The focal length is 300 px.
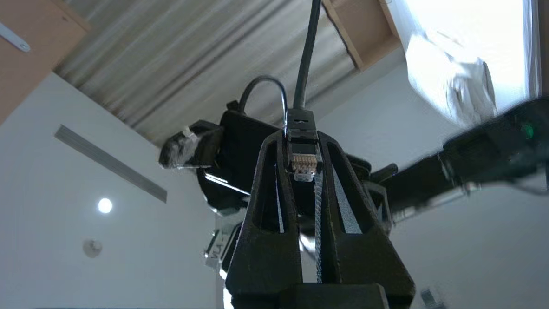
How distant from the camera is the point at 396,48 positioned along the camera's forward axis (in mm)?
1975

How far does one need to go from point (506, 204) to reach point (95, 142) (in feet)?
8.04

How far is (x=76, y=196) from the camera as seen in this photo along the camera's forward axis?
176.3 centimetres

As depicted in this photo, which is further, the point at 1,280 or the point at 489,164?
the point at 1,280

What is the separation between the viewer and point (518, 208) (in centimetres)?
135.0

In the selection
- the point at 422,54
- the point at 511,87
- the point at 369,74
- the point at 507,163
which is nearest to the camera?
the point at 507,163

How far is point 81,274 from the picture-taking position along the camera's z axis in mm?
1552

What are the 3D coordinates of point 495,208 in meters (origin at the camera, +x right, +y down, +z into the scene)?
(1.036, 0.252, 1.392)

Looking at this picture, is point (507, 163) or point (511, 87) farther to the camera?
point (511, 87)

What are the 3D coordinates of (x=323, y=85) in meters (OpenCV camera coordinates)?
(0.354, -0.497, 2.168)

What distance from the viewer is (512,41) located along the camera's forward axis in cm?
106.1

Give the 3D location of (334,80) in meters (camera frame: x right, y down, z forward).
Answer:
(0.430, -0.529, 2.145)

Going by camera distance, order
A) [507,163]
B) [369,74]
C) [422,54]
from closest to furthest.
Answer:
[507,163]
[422,54]
[369,74]

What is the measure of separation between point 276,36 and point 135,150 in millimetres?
1392

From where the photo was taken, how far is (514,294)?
1.22 meters

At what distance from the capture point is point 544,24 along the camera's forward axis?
96.1cm

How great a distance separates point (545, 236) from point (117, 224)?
7.315 ft

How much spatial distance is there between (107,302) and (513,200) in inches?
81.70

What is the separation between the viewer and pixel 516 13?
971 millimetres

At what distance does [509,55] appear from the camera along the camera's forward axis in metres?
1.12

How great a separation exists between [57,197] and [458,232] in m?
2.11

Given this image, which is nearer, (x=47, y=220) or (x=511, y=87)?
(x=511, y=87)

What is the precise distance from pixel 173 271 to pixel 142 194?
1.938 feet
